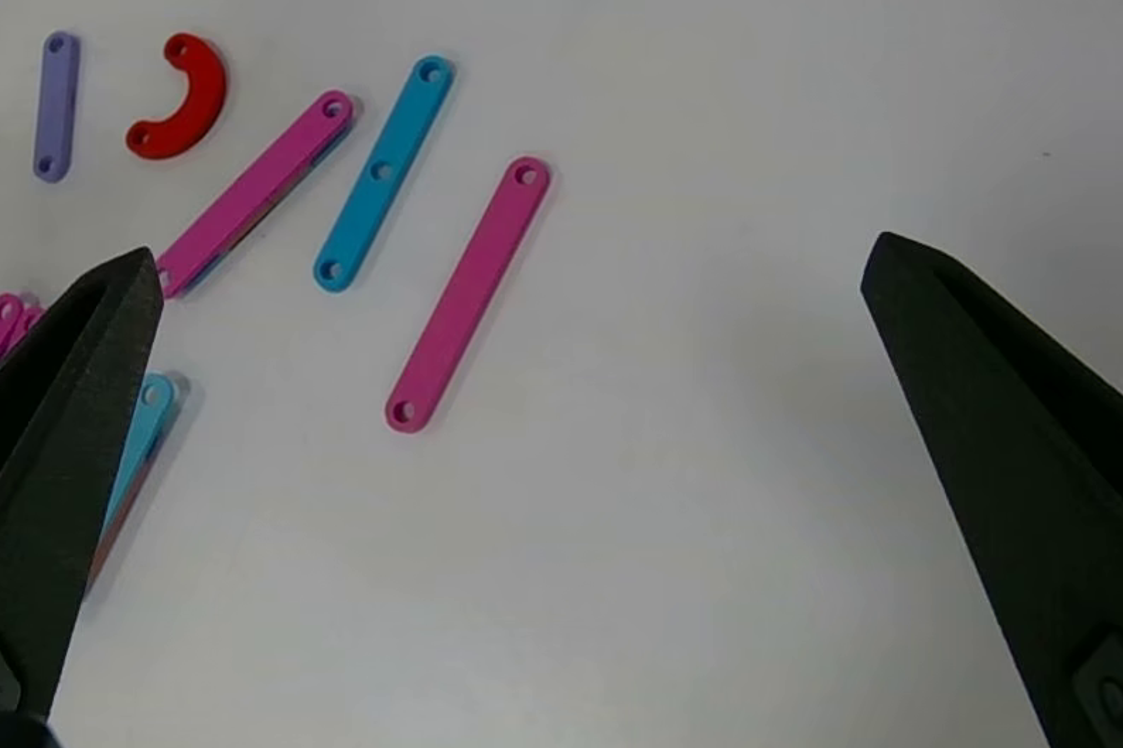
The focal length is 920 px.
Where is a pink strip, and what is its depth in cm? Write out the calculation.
Pixel: (521, 193)
Opposite edges: (399, 430), (537, 159)
Span in the image = √((537 - 399)² + (430 - 159)²) = 304 px
Real span ≈ 13.0 cm
Depth = focal length · real span / span in the image = 920 · 13.0 / 304 = 39.3 cm
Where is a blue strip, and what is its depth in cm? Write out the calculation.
Pixel: (432, 75)
Opposite edges: (325, 289), (442, 58)
Span in the image = √((442 - 325)² + (289 - 58)²) = 259 px
Real span ≈ 12.0 cm
Depth = focal length · real span / span in the image = 920 · 12.0 / 259 = 42.6 cm
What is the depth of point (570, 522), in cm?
35.8
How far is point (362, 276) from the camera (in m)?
0.42
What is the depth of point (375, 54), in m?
0.45
